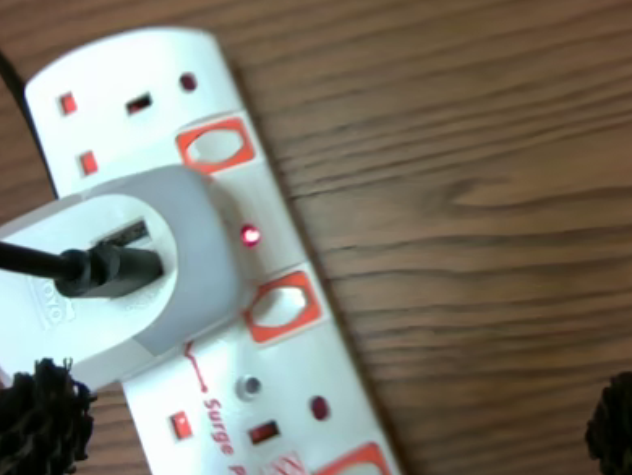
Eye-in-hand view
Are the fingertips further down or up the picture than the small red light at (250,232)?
Down
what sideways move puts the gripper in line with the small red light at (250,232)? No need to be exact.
Left by 31 mm
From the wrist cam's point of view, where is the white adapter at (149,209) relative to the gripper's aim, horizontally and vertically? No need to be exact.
Left by 50 mm, then up by 16 mm
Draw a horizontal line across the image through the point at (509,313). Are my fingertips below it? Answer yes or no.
Yes
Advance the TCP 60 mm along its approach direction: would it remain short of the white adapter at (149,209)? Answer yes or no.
No
